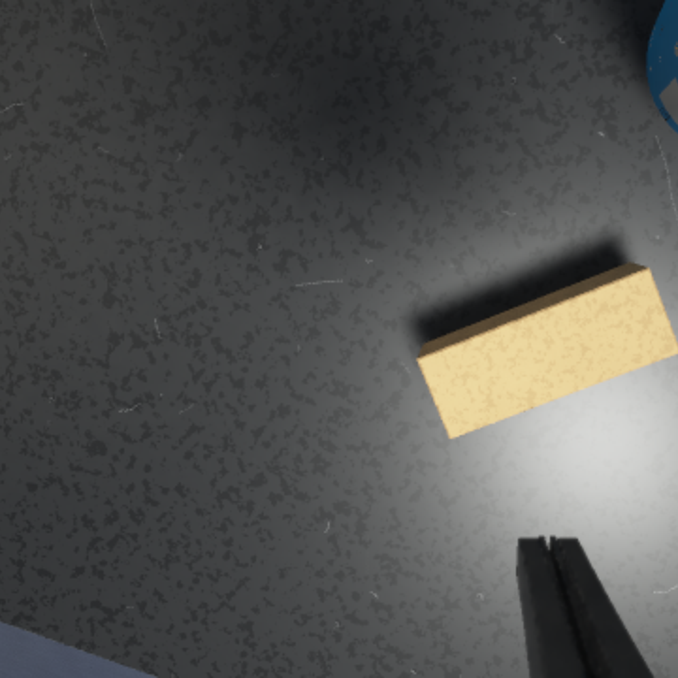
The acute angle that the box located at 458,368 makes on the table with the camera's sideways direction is 23 deg.
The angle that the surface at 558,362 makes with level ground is 0 deg.
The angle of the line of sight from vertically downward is 14 deg.
